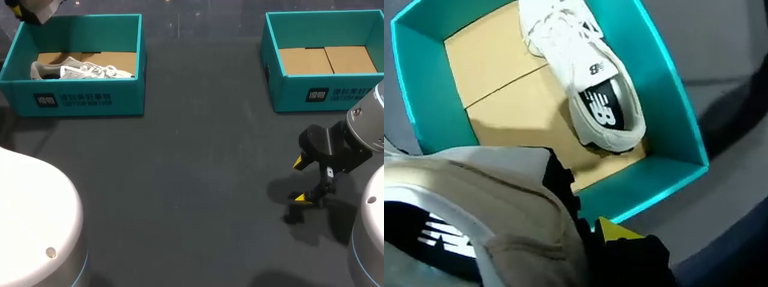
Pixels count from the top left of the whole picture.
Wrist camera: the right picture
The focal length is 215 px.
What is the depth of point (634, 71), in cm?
28.9
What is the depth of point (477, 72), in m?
0.314
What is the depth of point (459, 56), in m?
0.306
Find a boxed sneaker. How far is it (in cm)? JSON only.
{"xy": [582, 65], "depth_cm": 23.5}
